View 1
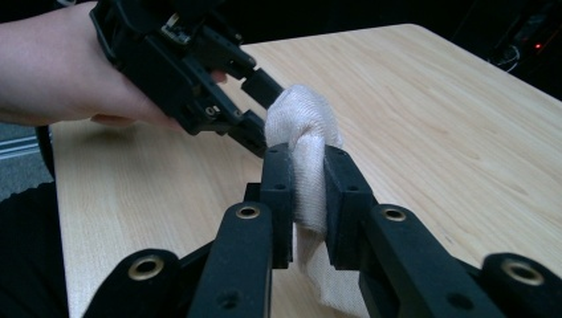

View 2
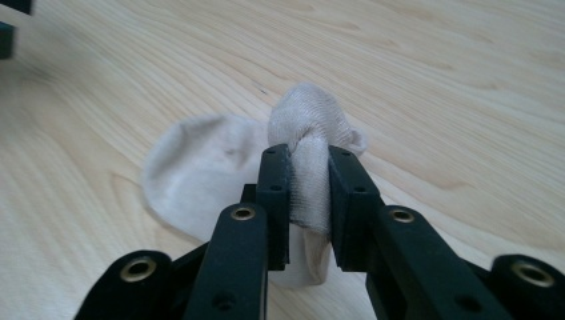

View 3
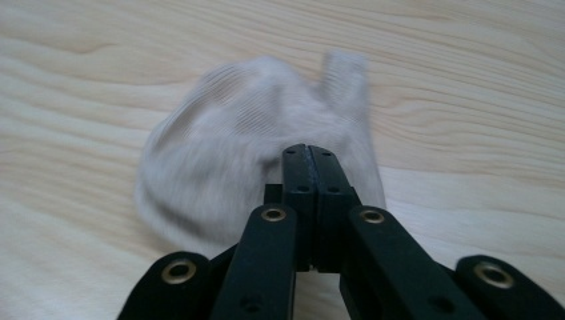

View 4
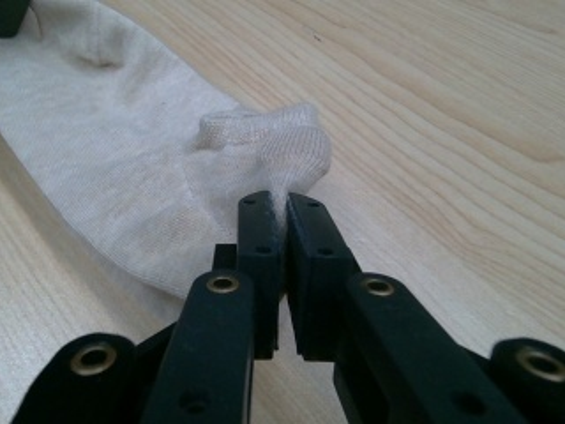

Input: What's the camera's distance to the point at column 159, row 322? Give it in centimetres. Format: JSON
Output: {"value_cm": 11.1}
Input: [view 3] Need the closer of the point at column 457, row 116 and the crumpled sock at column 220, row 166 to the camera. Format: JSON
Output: {"value": "crumpled sock at column 220, row 166"}
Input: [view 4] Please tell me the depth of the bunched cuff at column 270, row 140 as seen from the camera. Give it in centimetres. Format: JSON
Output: {"value_cm": 11.4}
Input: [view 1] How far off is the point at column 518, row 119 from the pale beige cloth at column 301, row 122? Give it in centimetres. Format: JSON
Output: {"value_cm": 39.1}
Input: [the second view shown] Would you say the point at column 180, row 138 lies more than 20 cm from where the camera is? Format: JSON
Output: {"value": false}
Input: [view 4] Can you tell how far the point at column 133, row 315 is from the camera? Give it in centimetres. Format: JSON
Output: {"value_cm": 11.7}
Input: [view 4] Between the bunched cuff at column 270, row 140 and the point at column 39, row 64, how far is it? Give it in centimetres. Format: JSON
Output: {"value_cm": 12.2}
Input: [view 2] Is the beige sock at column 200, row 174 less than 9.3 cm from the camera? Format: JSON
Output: {"value": false}
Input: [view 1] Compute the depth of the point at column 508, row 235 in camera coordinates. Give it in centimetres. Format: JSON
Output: {"value_cm": 23.4}
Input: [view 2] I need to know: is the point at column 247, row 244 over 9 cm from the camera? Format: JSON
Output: {"value": false}
